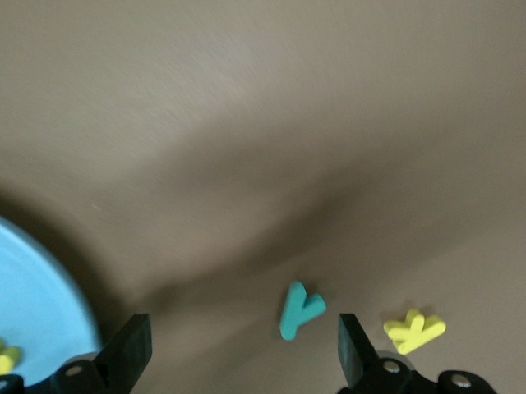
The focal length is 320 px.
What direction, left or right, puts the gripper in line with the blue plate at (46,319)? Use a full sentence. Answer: To line up with the blue plate, the gripper must shift left.
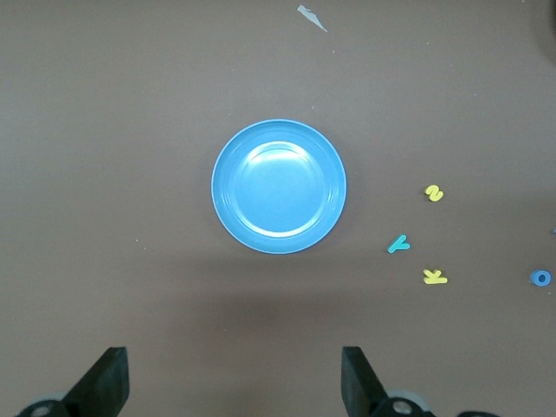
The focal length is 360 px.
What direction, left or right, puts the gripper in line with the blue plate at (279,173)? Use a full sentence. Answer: To line up with the blue plate, the gripper must shift right.
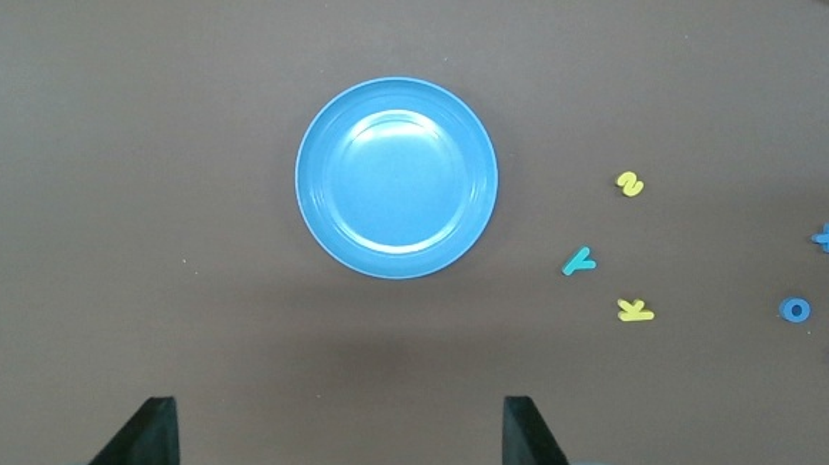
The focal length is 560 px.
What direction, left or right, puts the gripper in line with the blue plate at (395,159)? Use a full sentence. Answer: To line up with the blue plate at (395,159), the gripper must shift right.
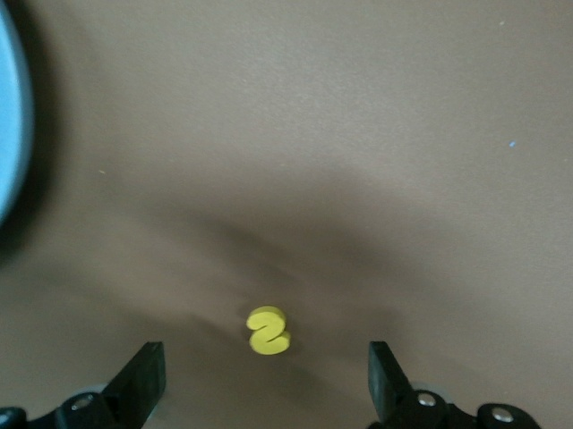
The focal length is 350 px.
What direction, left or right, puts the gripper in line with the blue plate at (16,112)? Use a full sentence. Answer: To line up with the blue plate, the gripper must shift left.
